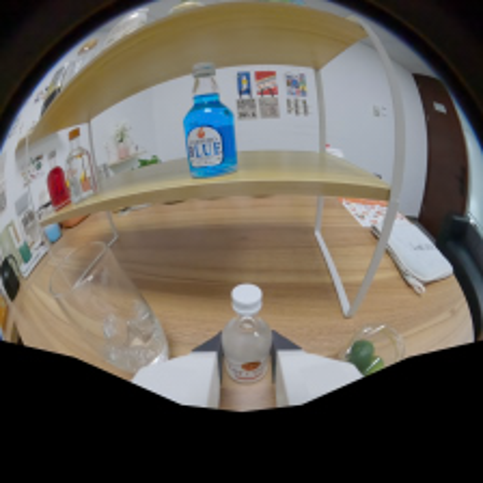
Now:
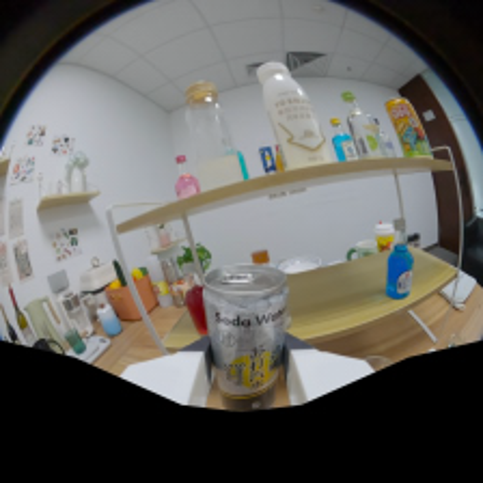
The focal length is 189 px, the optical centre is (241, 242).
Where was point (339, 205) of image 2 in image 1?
[313, 139]
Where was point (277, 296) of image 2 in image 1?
moved
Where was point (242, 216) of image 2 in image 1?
hidden
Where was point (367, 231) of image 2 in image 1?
hidden
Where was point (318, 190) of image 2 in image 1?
[292, 119]
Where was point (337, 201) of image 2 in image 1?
[312, 134]
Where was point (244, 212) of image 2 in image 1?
hidden
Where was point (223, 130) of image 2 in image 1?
out of view
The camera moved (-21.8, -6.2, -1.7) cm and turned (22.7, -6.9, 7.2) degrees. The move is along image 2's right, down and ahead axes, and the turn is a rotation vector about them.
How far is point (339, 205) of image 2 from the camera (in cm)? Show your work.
In image 1: (313, 139)
Lens distortion: too large to triangulate
Depth by eye ≈ 182.7 cm
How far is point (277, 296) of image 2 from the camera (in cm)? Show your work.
In image 1: it moved, so can't triangulate
Depth by eye ≈ 9.3 cm
